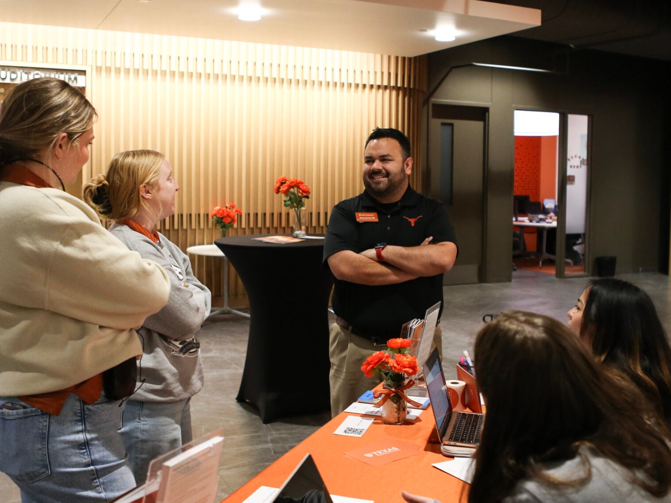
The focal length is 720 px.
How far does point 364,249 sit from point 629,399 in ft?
6.36

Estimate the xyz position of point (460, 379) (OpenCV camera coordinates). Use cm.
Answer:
(49, 50, 279)

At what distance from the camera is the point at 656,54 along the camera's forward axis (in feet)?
33.7

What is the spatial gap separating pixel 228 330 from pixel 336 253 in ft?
14.7

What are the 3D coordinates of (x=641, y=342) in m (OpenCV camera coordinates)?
(0.84, 0.25, 1.92)

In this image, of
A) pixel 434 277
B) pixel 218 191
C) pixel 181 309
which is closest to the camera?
pixel 181 309

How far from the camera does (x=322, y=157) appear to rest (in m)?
8.78

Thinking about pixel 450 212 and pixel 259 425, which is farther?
pixel 450 212

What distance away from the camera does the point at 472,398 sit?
2.63m

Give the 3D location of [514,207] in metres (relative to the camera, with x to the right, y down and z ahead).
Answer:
(3.15, -0.78, 12.47)

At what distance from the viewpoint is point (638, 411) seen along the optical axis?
1.35 meters

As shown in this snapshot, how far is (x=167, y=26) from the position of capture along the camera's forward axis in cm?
710

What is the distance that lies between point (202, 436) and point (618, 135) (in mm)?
11265

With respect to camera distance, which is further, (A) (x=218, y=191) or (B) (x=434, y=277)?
(A) (x=218, y=191)

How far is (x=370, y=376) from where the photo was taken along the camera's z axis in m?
2.65

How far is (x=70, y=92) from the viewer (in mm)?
1679

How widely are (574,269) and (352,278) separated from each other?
9.41 meters

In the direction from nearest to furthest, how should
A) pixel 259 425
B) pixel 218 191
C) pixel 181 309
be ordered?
pixel 181 309 → pixel 259 425 → pixel 218 191

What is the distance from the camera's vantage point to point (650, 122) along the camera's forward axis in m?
11.4

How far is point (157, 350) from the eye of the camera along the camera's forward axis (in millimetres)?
2282

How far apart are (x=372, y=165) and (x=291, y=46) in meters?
5.58

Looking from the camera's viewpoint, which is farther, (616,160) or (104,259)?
(616,160)

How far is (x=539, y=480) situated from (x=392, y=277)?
76.9 inches
